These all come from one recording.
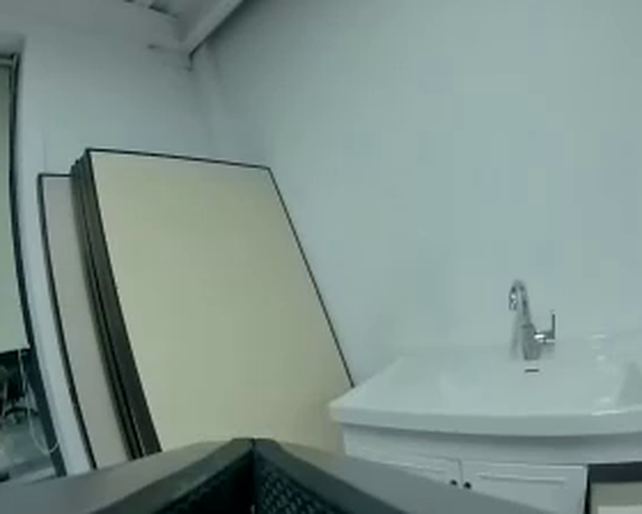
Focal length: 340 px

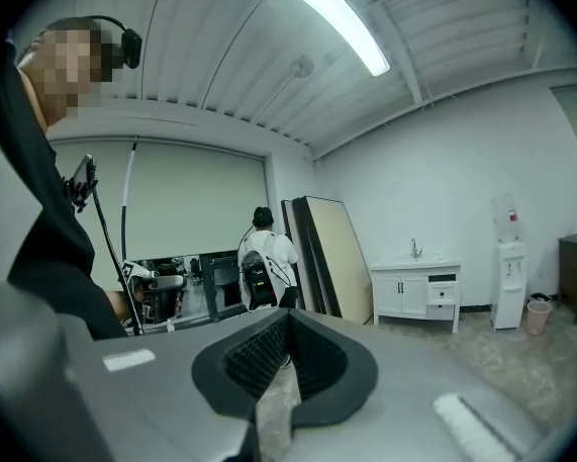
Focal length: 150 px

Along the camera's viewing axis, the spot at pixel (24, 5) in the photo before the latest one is 3.7 ft out.
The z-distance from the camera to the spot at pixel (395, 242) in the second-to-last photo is 4.6 ft.
